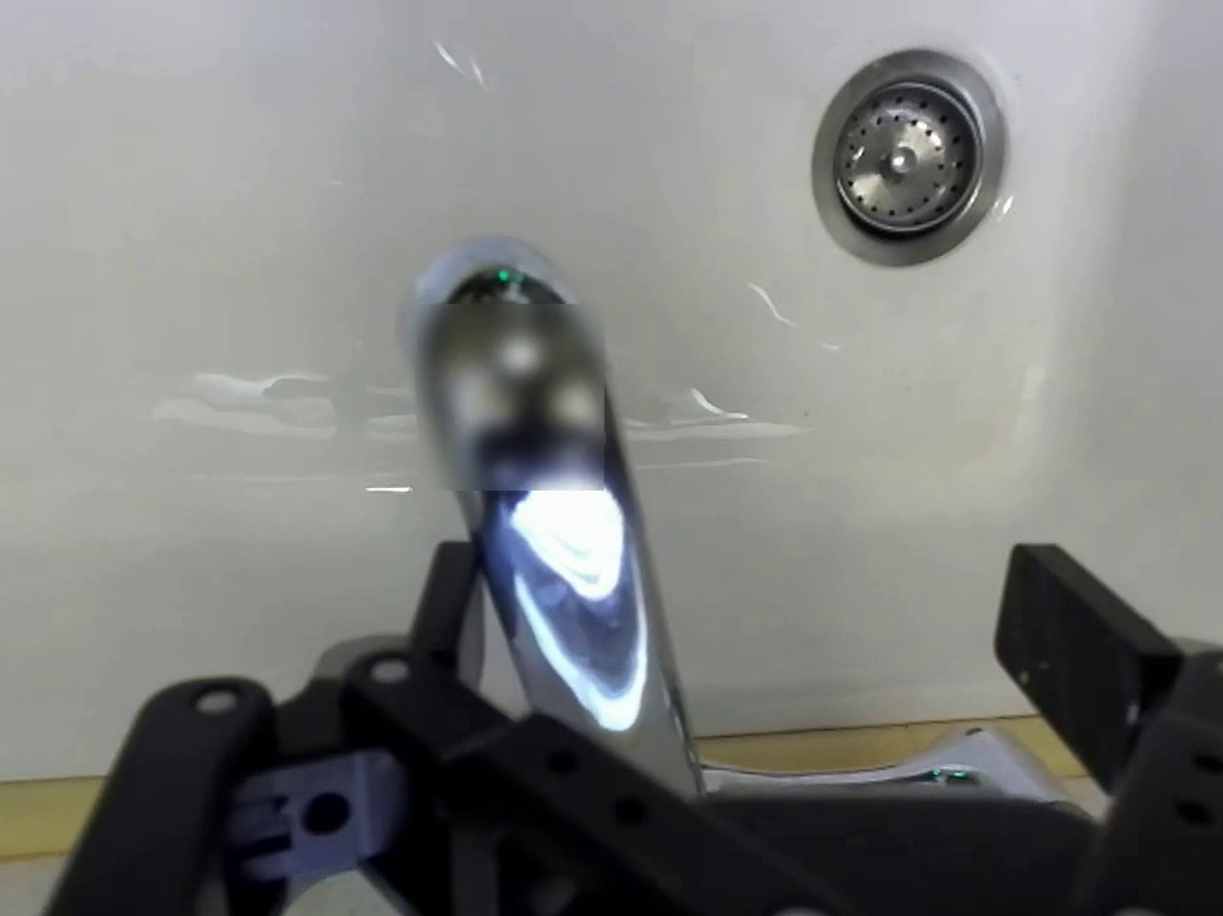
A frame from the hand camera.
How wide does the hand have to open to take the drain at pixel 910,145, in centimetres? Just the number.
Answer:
10.8
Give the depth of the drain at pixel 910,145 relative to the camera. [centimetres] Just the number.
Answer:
51.1
